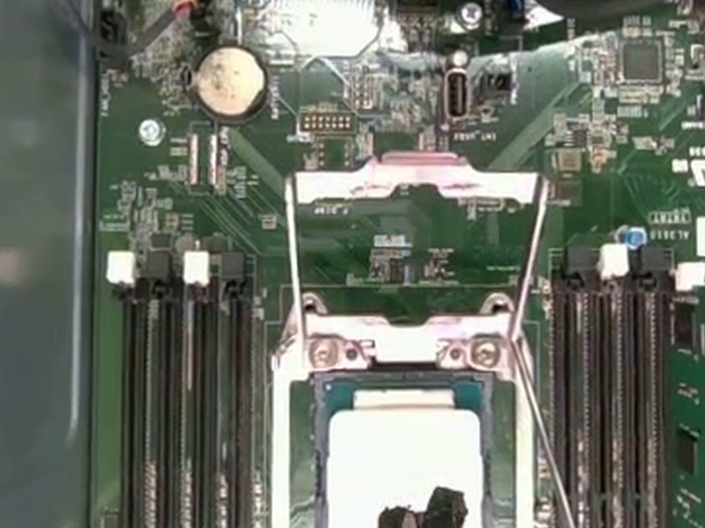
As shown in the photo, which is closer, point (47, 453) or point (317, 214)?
point (47, 453)

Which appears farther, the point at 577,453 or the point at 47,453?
the point at 577,453

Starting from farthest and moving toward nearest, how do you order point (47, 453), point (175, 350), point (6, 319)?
1. point (175, 350)
2. point (47, 453)
3. point (6, 319)

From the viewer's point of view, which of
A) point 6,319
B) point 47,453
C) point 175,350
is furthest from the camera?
point 175,350

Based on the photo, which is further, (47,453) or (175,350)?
(175,350)

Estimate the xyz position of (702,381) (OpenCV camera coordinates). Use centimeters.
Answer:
(9.3, 3.1, 20.3)

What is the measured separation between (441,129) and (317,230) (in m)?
0.048

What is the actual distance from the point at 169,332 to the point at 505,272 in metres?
0.100

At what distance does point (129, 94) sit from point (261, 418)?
0.341ft

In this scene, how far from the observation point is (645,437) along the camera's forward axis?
0.224m

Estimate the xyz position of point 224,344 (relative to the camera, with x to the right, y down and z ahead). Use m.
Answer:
(-0.037, 0.023, 0.227)

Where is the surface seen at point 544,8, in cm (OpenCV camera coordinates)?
(5.4, -7.2, 21.1)

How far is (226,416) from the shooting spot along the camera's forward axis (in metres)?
0.227

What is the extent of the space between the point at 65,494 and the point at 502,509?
0.404 ft

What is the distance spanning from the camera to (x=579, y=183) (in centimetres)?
22.8

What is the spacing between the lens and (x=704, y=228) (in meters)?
0.228

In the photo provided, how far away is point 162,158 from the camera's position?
0.229 metres

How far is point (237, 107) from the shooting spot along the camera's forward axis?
22.3 cm

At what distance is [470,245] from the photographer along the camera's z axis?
0.751 ft

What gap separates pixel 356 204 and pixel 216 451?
8.2 cm

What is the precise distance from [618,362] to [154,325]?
13.6cm

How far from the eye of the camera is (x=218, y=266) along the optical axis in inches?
8.56

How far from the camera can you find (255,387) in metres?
0.228
